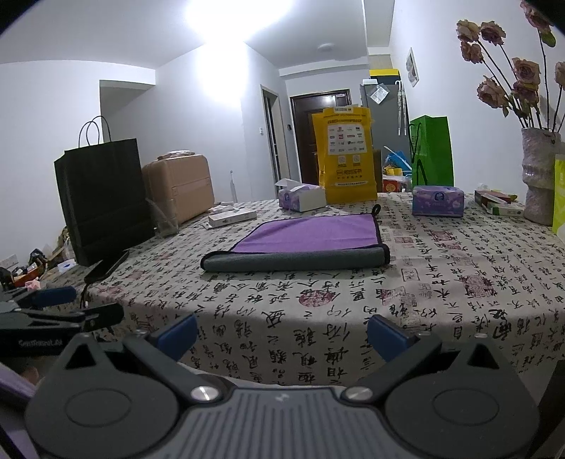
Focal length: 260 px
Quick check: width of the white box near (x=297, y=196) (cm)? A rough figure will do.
8cm.
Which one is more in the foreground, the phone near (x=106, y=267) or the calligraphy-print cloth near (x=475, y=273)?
The calligraphy-print cloth.
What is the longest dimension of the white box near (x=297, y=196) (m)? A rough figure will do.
0.16m.
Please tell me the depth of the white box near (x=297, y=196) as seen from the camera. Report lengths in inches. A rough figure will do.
30in.
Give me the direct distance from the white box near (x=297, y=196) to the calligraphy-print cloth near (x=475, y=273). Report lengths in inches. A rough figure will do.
21in.
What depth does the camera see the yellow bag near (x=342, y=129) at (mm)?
712mm.
